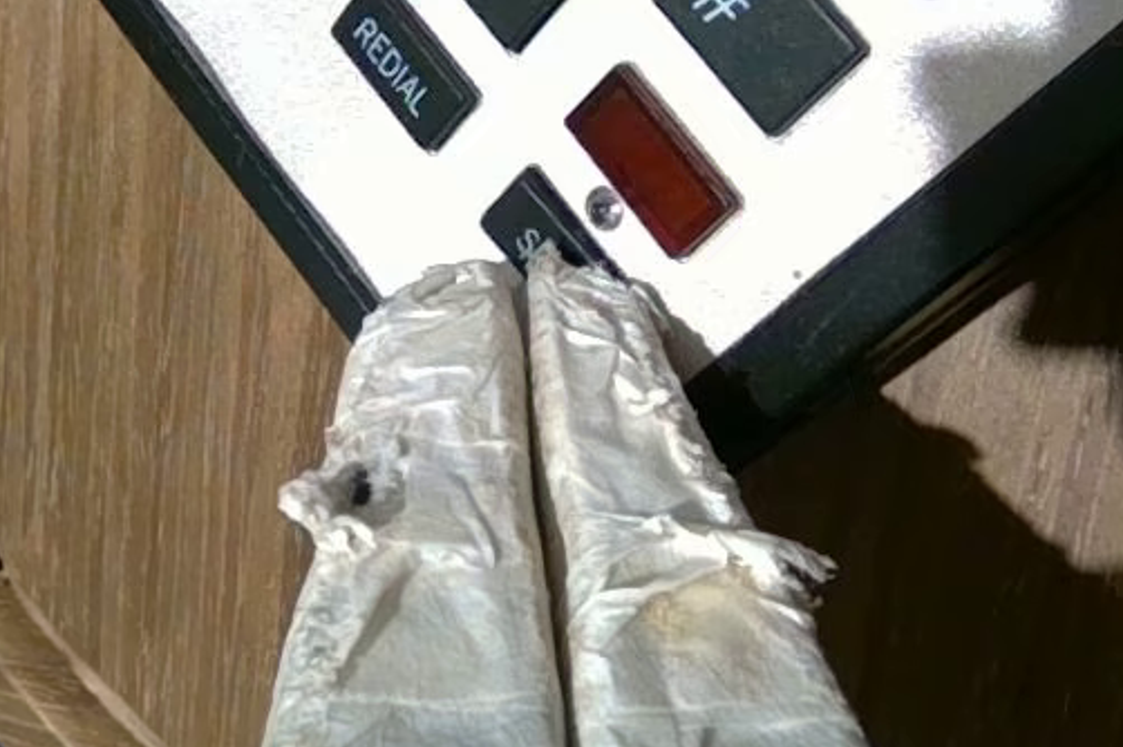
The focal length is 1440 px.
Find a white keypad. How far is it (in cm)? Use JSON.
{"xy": [909, 63], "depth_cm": 10.3}
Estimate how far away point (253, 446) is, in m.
0.190
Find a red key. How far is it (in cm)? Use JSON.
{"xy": [654, 162], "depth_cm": 11.7}
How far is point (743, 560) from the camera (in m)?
0.089
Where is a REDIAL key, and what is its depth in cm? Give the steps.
Pixel: (403, 63)
Edge pixels: (353, 0), (455, 128)
Apparent span = sqrt((455 - 353)^2 + (128 - 0)^2) = 164 px
True span: about 1.5 cm
Depth = focal length * true span / apparent span = 1440 * 1.5 / 164 = 13.2 cm
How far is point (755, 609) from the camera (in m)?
0.087
